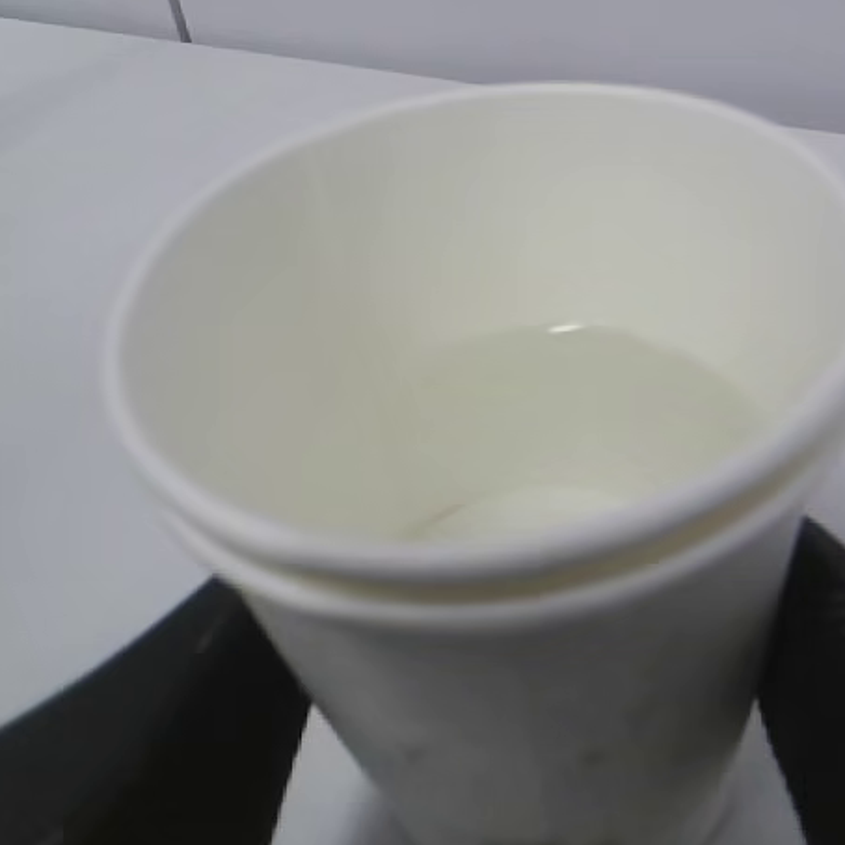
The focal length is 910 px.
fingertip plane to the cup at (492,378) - 1.7 cm
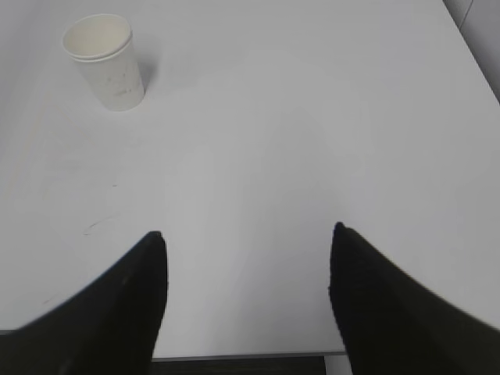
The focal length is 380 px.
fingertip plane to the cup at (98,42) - 37.4 cm
